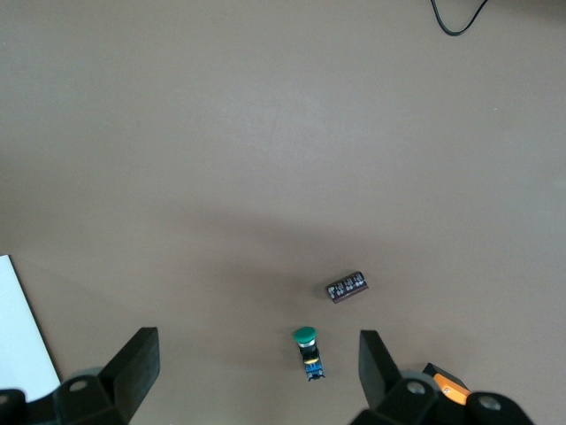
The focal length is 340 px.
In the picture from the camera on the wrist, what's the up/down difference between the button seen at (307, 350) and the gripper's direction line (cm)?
20.3 down
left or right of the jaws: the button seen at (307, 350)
right
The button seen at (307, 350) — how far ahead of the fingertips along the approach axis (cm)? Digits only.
36.4
